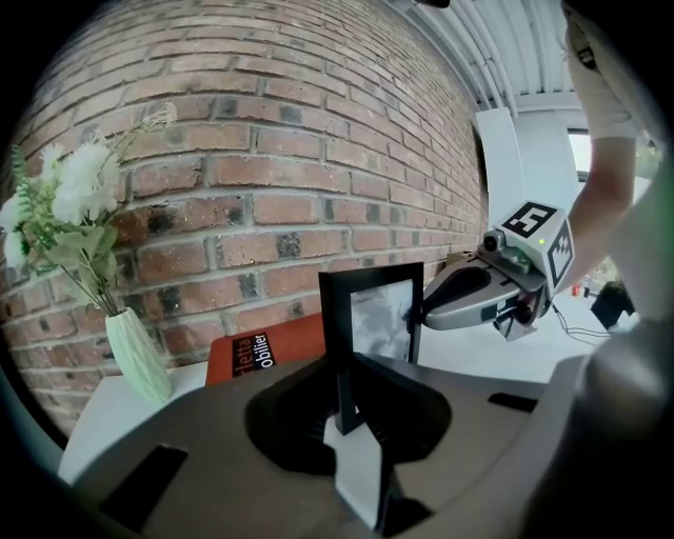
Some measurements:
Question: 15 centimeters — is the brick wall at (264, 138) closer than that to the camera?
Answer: No.

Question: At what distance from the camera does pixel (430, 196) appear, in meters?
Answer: About 0.463 meters from the camera.

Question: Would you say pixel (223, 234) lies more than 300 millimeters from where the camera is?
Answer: No.

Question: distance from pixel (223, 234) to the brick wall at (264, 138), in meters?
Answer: They're about 0.164 meters apart.

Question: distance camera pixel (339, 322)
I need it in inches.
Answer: It's 4.1 inches away.

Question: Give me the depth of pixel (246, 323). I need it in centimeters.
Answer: Looks like 23.3 centimeters.

